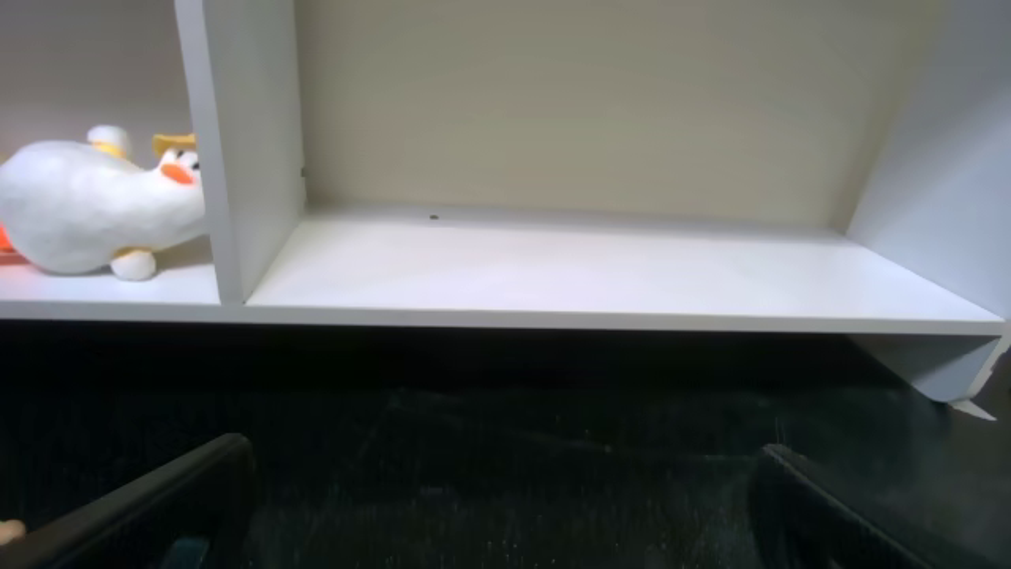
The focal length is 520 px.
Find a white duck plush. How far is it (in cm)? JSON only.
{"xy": [97, 212], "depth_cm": 28.6}
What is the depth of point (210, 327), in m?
0.447
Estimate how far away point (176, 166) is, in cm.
30.8
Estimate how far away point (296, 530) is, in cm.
27.8
